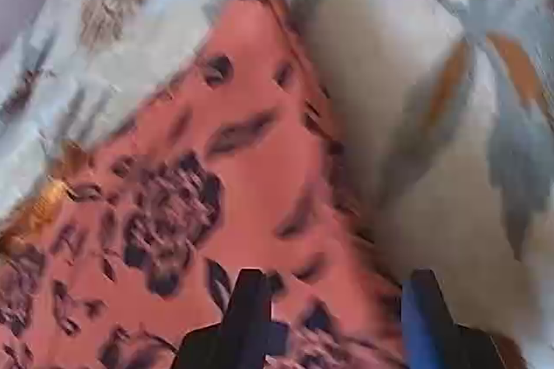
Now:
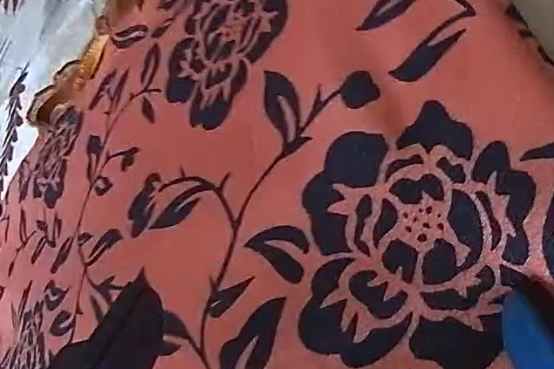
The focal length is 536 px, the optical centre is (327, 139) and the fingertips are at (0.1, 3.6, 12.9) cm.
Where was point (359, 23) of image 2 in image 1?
[273, 232]
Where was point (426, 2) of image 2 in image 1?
[315, 226]
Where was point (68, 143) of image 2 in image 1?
[32, 281]
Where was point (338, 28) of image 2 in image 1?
[258, 232]
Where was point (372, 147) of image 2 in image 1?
[279, 330]
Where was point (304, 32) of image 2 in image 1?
[234, 231]
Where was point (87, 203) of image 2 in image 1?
[56, 341]
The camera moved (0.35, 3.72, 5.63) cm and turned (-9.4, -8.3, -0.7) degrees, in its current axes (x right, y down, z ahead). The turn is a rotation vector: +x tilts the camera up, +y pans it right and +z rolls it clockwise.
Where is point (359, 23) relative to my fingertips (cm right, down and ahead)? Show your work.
Match in image 1: (273, 232)
Lens distortion: small
Corrected for the turn = (273, 232) rotated by (9.4, 8.3, 0.7) degrees = (351, 143)
Parallax in y = 143 - 23 = 120 px
Pixels from centre = 143 - 139 = 4 px
Depth = (focal length * move down - pixels from centre * move ahead) / parallax = (536 * 3.72 - 4 * 5.63) / 120 = (1993.92 - 22.52) / 120 = 1971.4 / 120 = 16.4 cm
Right of the camera = (x - centre x) * depth / focal length = (359 - 327) * 16.4 / 536 = 1.0 cm
Down from the camera = (y - centre y) * depth / focal length = (23 - 139) * 16.4 / 536 = -3.5 cm
From the fingertips = (right, down, depth) - fingertips = (1.0, -3.5, 16.4) - (0.1, 3.6, 12.9) = (0.9, -7.1, 3.5) cm
Would closing now pinch that exact spot? no
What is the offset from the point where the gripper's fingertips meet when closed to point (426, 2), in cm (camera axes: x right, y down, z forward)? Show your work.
Match in image 1: (315, 226)
Lens distortion: small
Corrected for the turn = (315, 226) rotated by (9.4, 8.3, 0.7) degrees = (392, 138)
Parallax in y = 138 - 2 = 136 px
Pixels from centre = 138 - 139 = -1 px
Depth = (focal length * move down - pixels from centre * move ahead) / parallax = (536 * 3.72 - (-1) * 5.63) / 136 = (1993.92 - (-5.63)) / 136 = 1999.55 / 136 = 14.7 cm
Right of the camera ~ 2.8 cm
Down from the camera ~ -3.9 cm
From the fingertips = (right, down, depth) - fingertips = (2.8, -3.9, 14.7) - (0.1, 3.6, 12.9) = (2.7, -7.5, 1.8) cm
Would closing now pinch that exact spot? no
